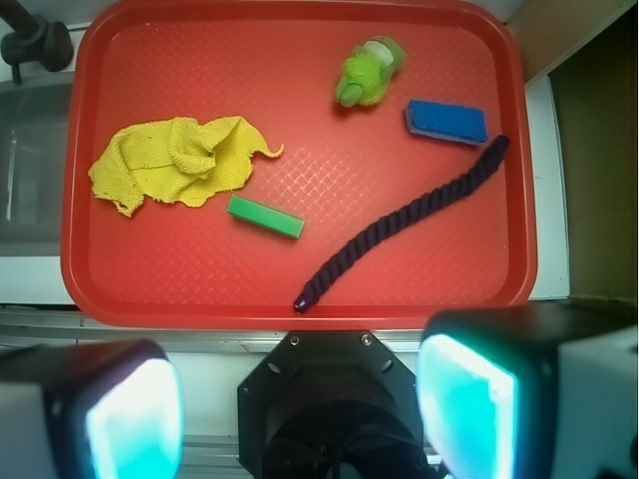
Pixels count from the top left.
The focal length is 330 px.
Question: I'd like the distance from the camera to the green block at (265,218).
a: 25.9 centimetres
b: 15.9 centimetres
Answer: a

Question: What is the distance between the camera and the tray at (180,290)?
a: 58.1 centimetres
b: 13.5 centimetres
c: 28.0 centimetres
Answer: c

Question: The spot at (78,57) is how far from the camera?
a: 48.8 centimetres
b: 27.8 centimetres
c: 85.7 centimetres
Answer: b

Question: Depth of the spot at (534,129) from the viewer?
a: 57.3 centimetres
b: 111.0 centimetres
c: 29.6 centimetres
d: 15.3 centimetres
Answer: c

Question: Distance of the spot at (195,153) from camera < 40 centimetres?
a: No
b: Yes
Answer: b

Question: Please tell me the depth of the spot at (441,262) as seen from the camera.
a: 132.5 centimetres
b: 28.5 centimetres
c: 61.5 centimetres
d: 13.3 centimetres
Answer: b

